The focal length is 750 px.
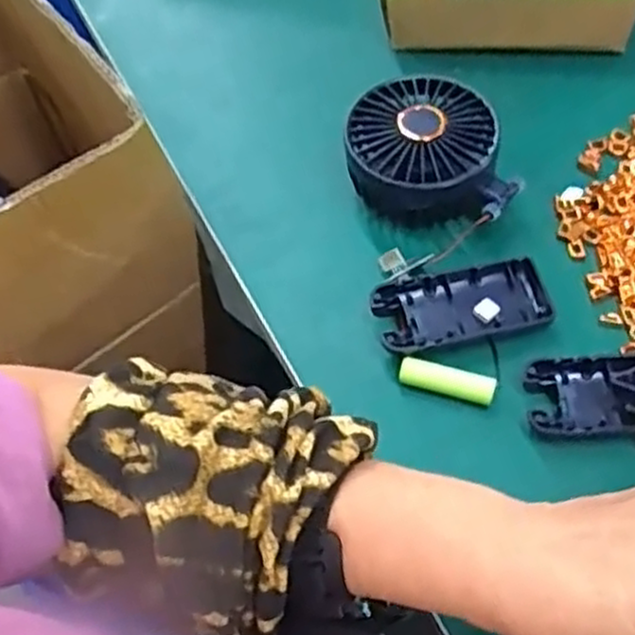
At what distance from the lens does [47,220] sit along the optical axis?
1.381 feet

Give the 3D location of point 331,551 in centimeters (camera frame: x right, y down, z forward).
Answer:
(0.5, 8.6, 27.1)

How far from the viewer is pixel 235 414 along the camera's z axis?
0.968 feet

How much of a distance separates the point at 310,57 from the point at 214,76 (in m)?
0.067

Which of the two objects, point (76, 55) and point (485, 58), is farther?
point (76, 55)

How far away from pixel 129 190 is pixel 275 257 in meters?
0.088

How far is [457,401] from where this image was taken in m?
0.389

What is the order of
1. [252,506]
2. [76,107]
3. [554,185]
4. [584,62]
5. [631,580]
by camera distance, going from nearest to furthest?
[631,580], [252,506], [554,185], [584,62], [76,107]

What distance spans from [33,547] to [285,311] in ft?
0.636

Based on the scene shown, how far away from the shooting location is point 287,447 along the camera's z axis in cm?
27.9

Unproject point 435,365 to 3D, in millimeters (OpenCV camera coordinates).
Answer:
(61, 25, 385)

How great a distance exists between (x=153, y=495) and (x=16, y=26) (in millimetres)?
445

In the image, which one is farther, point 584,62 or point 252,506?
point 584,62

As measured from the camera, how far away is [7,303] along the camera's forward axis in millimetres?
432

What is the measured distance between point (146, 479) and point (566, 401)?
0.721 feet

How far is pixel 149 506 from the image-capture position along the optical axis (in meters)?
0.272

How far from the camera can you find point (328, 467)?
0.921 feet

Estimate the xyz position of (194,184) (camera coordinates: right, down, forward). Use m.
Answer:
(-0.075, -0.081, 0.496)

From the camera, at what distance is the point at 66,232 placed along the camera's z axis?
43.3cm

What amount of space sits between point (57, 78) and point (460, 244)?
0.381 metres

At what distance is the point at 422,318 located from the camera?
414 mm

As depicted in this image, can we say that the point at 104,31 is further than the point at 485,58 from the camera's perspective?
Yes

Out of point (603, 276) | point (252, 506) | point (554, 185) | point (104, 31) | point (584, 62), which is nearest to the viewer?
point (252, 506)
